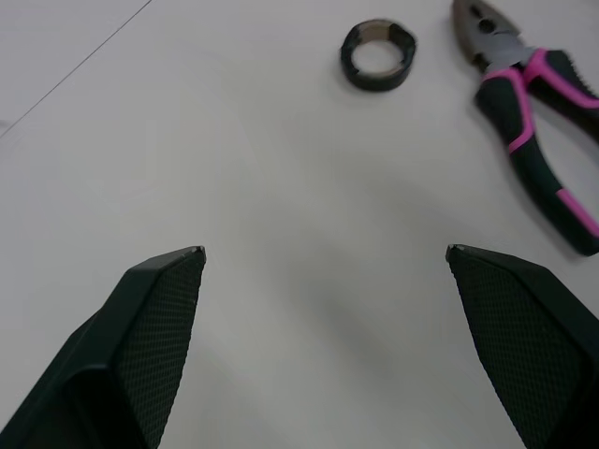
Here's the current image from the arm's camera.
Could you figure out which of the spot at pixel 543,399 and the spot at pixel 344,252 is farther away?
The spot at pixel 344,252.
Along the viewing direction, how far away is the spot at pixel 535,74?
About 18.3 centimetres.
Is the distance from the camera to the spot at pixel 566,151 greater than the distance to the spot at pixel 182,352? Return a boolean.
True
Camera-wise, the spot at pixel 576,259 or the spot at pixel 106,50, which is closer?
The spot at pixel 576,259.
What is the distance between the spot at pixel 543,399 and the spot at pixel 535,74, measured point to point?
About 17.8 centimetres.
